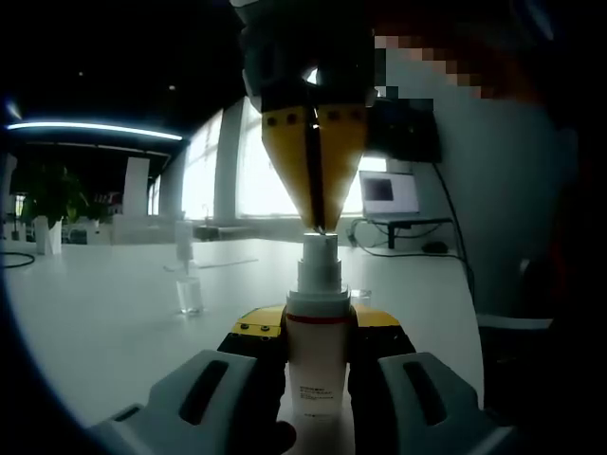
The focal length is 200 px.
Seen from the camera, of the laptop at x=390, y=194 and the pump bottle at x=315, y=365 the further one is the laptop.
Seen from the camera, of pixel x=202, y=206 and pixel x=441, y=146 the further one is pixel x=202, y=206.
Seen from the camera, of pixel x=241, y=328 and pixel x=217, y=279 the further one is pixel x=217, y=279.
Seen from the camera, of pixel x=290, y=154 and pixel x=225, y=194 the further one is pixel x=225, y=194.
